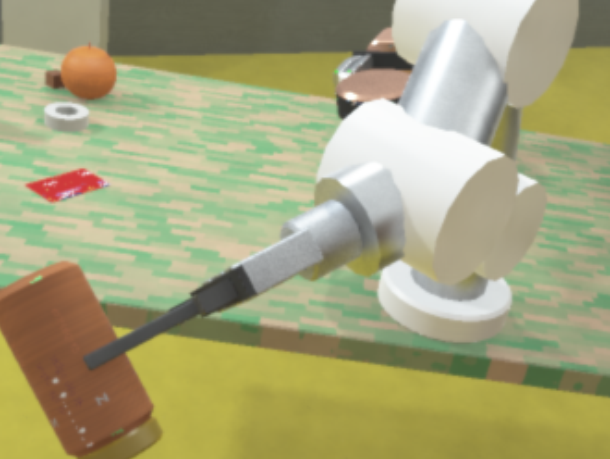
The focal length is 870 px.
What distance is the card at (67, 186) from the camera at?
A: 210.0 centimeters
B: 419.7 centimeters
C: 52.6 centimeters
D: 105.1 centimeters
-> D
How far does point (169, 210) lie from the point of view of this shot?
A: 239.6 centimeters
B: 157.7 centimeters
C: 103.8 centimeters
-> C
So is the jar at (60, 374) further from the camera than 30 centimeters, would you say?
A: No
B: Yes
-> B
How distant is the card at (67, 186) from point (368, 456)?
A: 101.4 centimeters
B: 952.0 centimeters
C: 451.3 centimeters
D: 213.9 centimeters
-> A
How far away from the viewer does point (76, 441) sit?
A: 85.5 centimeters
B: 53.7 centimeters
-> B
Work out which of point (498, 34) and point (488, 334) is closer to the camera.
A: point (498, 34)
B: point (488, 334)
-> A
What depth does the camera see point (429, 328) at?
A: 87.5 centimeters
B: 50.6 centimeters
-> A
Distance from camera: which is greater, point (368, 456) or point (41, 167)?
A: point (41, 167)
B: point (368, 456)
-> B
